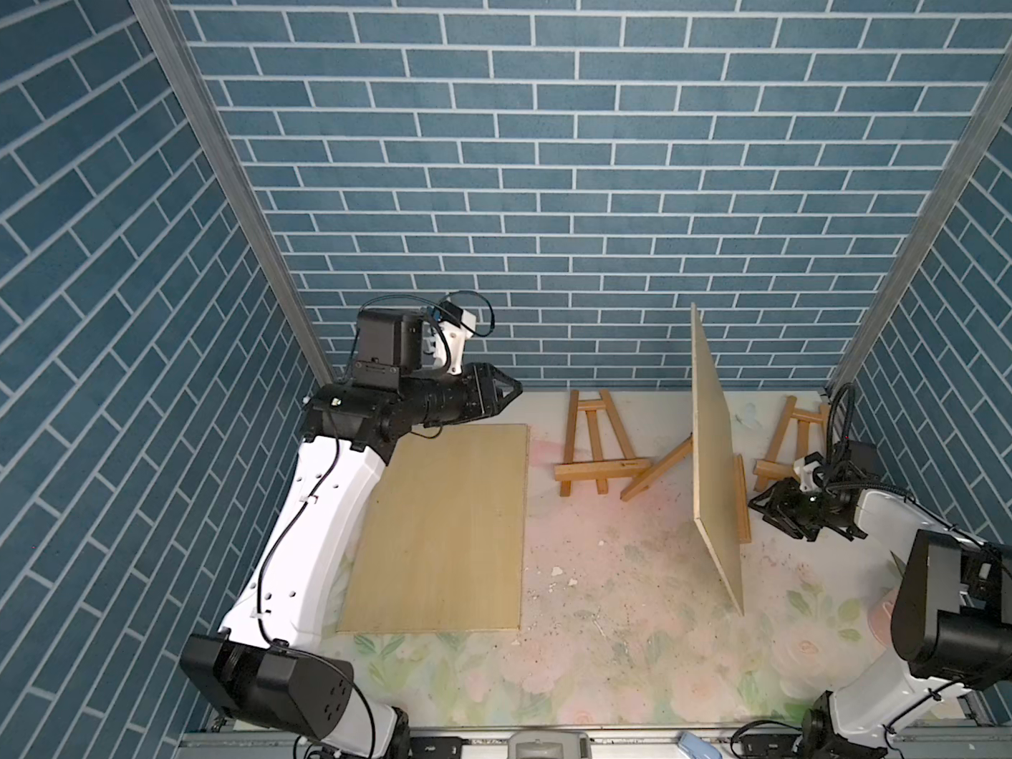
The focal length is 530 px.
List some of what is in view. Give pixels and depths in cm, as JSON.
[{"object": "blue white object on rail", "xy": [707, 755], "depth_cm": 74.4}]
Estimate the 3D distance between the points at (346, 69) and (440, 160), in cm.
17.2
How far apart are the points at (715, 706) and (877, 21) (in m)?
1.01
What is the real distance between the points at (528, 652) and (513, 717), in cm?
9.8
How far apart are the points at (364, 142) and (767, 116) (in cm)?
63.8
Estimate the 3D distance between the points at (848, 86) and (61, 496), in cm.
116.5
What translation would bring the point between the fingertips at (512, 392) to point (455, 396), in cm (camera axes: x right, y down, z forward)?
-5.6, 1.4, -10.2
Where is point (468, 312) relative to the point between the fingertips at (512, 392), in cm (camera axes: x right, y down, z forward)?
-5.0, -9.5, -5.6
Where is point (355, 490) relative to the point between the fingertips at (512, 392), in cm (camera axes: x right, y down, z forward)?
-11.7, 11.0, -24.2
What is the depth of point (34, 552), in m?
0.56
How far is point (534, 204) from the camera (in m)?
0.92
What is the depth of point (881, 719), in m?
0.59
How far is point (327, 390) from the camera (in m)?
0.50
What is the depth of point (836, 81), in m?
0.79
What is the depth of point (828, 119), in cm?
82.7
